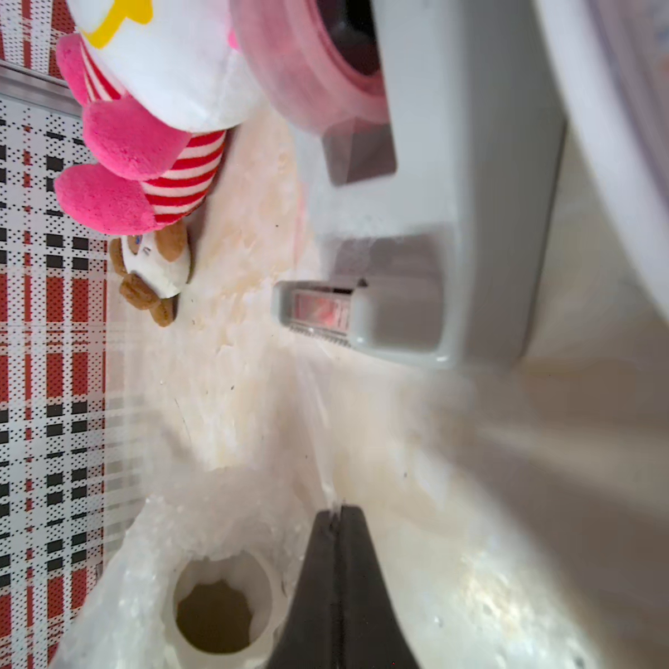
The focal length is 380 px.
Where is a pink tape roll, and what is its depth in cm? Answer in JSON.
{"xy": [319, 91], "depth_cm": 7.4}
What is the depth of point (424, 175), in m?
0.069
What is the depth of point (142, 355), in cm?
40.4
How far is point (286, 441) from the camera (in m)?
0.173
